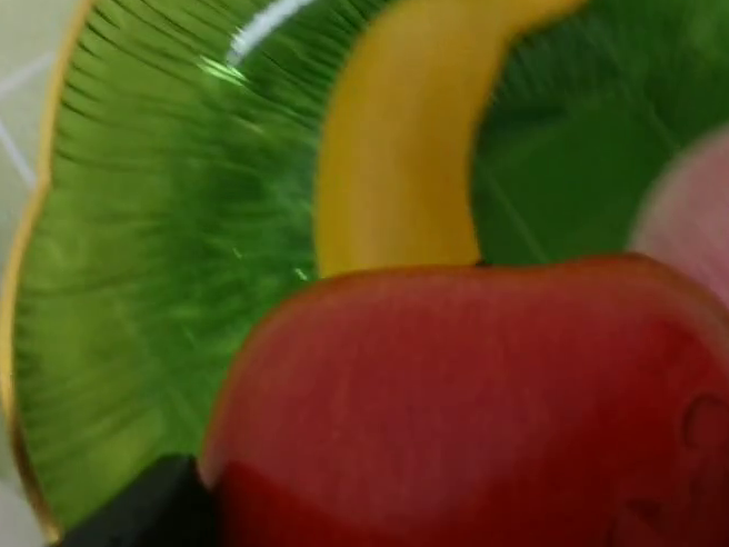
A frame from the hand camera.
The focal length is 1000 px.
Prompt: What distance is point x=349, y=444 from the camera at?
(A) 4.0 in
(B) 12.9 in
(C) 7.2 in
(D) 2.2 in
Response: A

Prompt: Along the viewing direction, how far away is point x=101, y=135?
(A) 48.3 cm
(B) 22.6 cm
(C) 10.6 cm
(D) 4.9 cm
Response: B

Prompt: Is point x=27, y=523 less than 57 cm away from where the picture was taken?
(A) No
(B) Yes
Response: B

